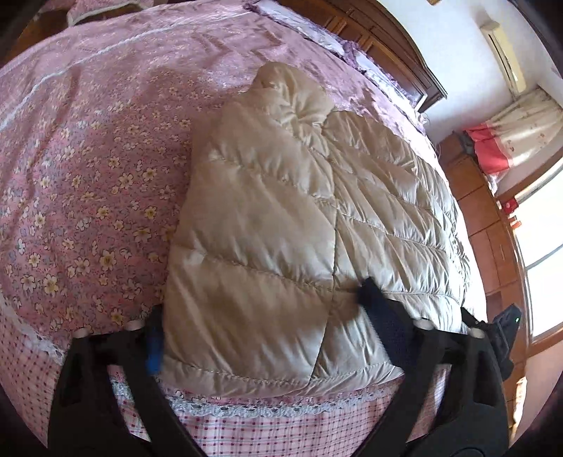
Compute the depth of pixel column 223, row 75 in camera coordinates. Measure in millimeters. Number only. 231
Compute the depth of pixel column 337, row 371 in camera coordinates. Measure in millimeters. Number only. 91
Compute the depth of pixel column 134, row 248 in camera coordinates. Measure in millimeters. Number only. 100
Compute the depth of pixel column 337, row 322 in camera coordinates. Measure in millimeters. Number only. 100
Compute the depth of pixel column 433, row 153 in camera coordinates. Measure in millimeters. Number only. 1055
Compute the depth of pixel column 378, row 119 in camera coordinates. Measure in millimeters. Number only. 511
